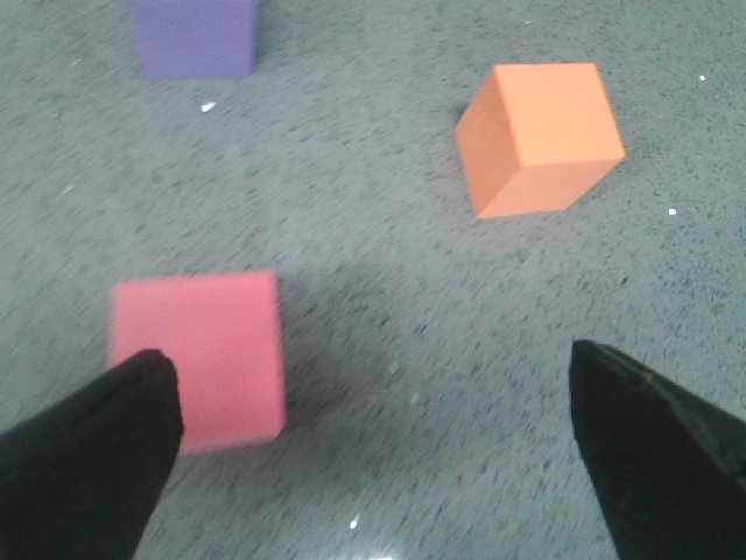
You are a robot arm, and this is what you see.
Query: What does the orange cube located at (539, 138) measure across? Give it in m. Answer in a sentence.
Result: A gripper closing on the orange cube located at (539, 138) needs an opening of about 0.084 metres.
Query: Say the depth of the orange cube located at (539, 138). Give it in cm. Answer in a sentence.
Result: From where the picture was taken, the orange cube located at (539, 138) is about 28.2 centimetres away.
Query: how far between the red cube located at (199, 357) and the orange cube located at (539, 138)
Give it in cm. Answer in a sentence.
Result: The vector from the red cube located at (199, 357) to the orange cube located at (539, 138) has a length of 18.7 centimetres.
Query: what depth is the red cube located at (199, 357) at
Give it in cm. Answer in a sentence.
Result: From the lens, the red cube located at (199, 357) is about 21.3 centimetres away.
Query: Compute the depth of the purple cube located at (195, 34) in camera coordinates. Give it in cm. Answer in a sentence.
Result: The distance from the camera to the purple cube located at (195, 34) is 29.3 centimetres.
